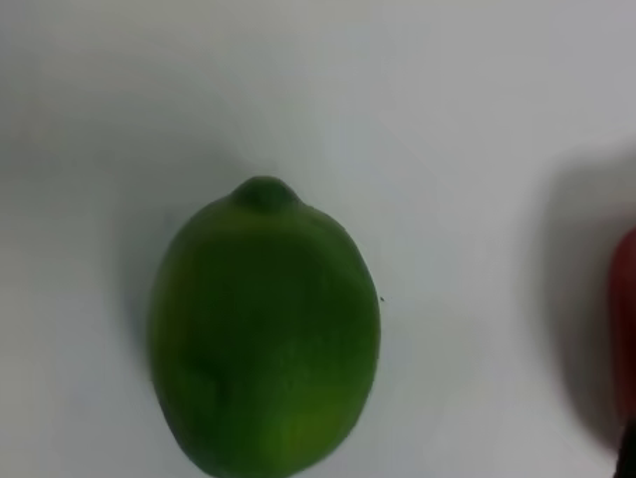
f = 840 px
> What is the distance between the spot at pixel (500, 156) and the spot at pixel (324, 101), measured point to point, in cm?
About 5.7 centimetres, straight-line.
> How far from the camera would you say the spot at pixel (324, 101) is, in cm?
Around 26.5 centimetres.
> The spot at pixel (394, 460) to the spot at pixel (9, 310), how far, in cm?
13.1 centimetres or so.
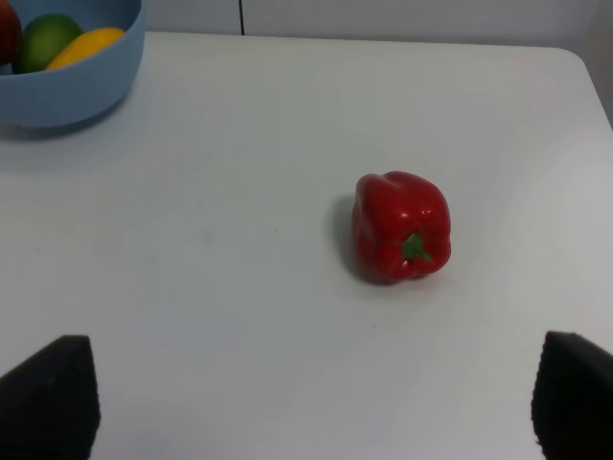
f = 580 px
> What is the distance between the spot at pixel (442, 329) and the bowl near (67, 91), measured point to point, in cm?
About 36.5 centimetres, straight-line.
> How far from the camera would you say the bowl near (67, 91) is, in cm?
Around 49.6 centimetres.
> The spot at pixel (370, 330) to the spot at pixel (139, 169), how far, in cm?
26.2 centimetres or so.
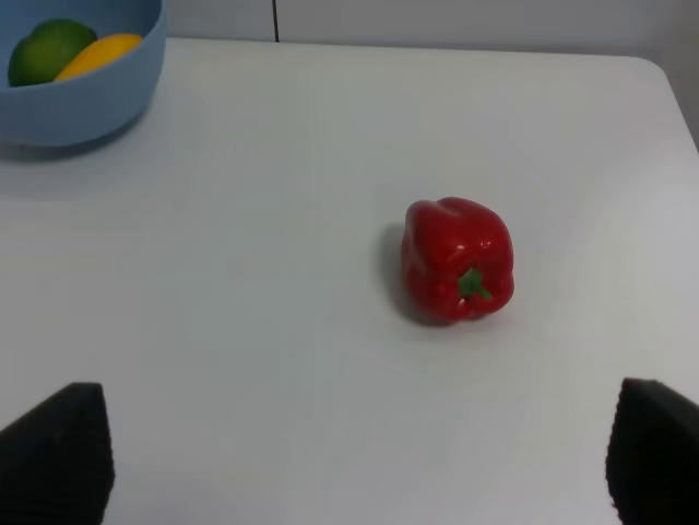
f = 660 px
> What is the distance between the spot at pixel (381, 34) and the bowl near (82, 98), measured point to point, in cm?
About 30.3 centimetres, straight-line.
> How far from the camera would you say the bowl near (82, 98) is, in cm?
Around 49.5 centimetres.
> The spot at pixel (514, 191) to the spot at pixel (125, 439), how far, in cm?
34.6 centimetres or so.
